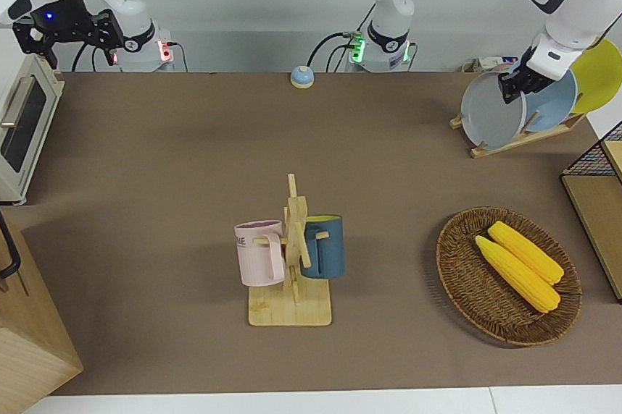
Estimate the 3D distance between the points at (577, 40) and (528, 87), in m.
0.183
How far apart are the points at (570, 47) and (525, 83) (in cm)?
13.8
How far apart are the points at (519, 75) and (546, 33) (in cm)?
11.7
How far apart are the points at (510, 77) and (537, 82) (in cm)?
5.9
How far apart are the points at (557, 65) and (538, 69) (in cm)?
3.0
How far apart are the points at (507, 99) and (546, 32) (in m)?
0.214
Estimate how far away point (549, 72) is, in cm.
82.0
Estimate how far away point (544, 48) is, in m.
0.829
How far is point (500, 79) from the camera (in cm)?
95.0
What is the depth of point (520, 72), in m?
0.920
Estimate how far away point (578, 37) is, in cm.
79.1
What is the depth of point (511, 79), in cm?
94.1
